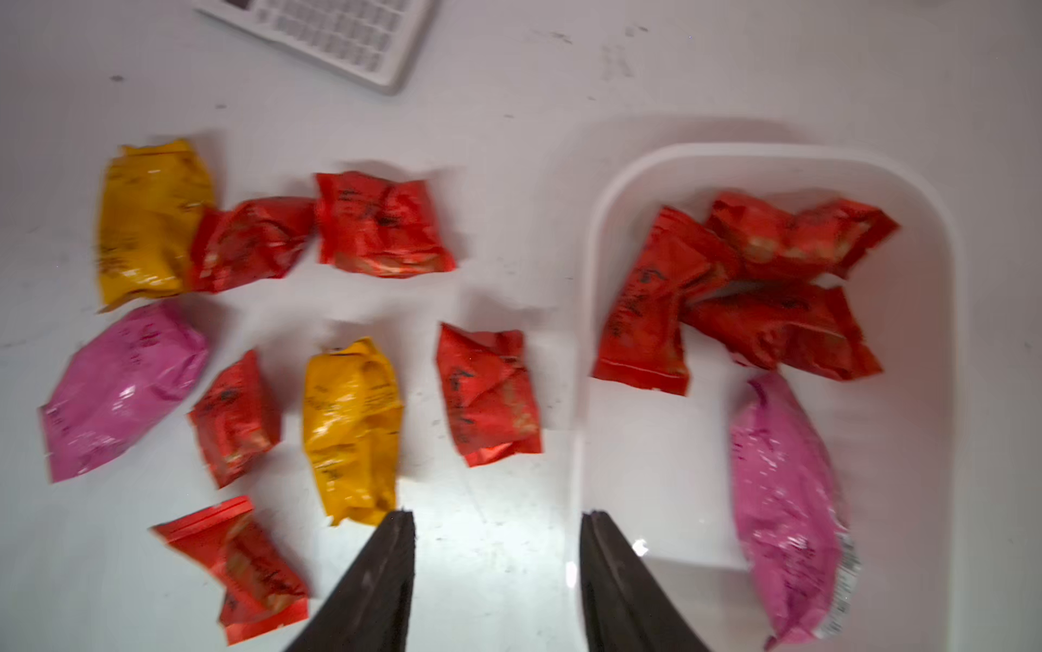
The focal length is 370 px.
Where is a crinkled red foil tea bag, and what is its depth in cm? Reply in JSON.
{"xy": [236, 417], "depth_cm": 21.4}
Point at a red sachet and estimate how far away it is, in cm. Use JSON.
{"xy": [377, 220], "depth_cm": 22.7}
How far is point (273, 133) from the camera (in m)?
0.26
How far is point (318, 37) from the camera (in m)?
0.25
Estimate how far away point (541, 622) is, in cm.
22.9
